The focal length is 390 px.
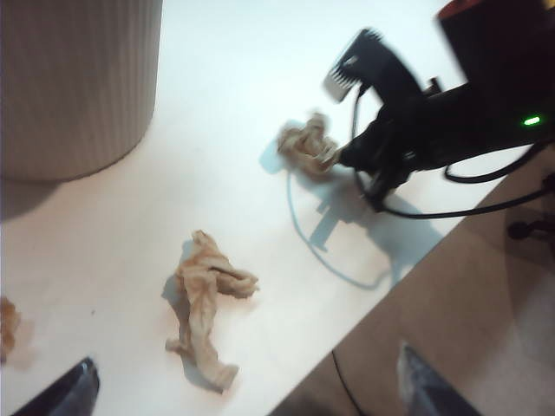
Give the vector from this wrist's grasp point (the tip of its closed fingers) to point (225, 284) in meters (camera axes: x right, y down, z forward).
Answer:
(-0.039, 0.024, 0.227)

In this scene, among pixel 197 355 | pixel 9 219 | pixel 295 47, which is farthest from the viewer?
pixel 295 47

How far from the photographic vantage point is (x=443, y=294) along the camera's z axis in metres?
1.25

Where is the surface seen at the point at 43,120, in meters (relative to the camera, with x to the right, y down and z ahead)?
(-0.163, -0.060, 0.268)

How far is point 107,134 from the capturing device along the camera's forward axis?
1.048 feet

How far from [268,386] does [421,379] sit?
0.25m

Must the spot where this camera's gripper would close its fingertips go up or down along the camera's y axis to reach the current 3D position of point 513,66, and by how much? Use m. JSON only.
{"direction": "up", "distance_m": 0.124}

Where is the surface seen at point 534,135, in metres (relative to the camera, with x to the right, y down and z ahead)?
(0.166, -0.049, 0.263)

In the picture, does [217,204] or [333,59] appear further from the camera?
[333,59]

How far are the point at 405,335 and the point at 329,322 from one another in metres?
0.90

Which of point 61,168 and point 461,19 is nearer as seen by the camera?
point 461,19

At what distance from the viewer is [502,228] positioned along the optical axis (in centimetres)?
145.5

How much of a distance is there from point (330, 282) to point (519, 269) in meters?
1.29

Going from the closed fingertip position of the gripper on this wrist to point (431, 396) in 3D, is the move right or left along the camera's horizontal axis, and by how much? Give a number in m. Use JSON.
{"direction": "right", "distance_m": 0.039}

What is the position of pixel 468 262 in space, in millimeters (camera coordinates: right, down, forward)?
(623, 180, 1341)

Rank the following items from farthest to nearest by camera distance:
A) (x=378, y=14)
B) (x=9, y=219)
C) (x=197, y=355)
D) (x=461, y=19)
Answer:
(x=378, y=14) > (x=9, y=219) > (x=197, y=355) > (x=461, y=19)

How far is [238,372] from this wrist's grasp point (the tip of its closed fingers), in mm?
237

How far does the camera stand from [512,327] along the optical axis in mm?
1271

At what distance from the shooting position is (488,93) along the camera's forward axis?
0.843 ft

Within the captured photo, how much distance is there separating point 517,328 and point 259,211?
4.071 feet

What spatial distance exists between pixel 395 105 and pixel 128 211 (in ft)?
0.80

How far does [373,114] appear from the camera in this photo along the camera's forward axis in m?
0.49

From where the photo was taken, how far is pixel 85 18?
0.699ft

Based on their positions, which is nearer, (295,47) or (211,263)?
(211,263)

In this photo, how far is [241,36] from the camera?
489 millimetres

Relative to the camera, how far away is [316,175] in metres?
0.42

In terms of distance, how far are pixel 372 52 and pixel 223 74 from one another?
20.9 centimetres
